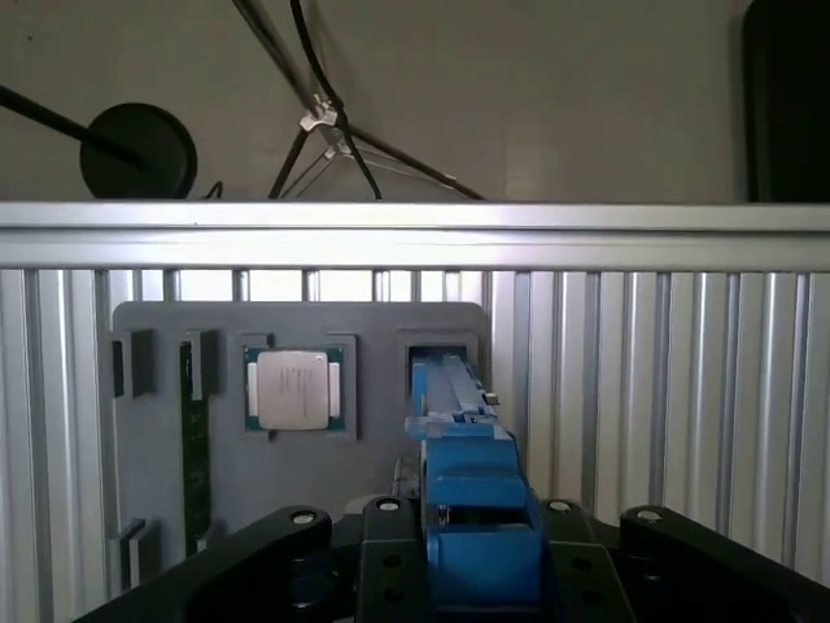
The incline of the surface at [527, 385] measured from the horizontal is 0 degrees.
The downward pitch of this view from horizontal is 89 degrees.
